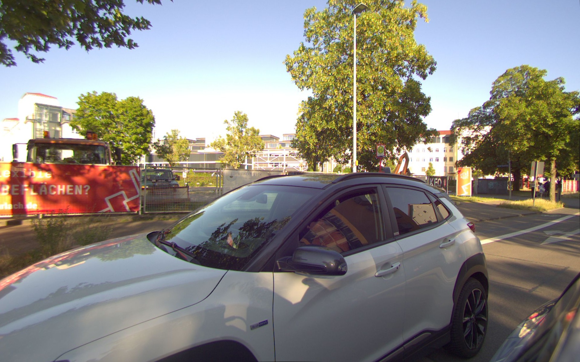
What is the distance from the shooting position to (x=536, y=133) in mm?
23703

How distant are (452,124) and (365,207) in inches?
1696

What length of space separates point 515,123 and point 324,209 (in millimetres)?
25026

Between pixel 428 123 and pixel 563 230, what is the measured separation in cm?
827

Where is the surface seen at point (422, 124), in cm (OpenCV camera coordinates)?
(751, -283, 1650)

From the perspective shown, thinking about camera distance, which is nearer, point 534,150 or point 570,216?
point 570,216

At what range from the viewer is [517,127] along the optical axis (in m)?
22.1

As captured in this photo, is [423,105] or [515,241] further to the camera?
[423,105]

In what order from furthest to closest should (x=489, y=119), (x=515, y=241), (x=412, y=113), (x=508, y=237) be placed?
(x=489, y=119) > (x=412, y=113) > (x=508, y=237) > (x=515, y=241)

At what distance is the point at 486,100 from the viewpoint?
39.3 meters

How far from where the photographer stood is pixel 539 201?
20232 millimetres

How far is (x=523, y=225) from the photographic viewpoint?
11.1 metres

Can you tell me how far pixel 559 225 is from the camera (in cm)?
1100

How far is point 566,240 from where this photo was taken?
8022 millimetres

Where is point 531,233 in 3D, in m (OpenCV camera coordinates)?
(7.53, 1.65, 9.20)

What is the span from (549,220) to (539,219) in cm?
69

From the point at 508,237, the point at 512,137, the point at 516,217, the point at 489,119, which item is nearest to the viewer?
the point at 508,237

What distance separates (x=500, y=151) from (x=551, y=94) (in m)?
15.7

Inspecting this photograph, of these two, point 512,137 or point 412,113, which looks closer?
point 412,113

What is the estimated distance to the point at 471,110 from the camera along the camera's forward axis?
129 feet

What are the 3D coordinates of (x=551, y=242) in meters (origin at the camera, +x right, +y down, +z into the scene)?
(6.87, 1.62, 7.76)

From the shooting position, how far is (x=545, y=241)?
7862mm

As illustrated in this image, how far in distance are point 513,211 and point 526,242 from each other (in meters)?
10.0
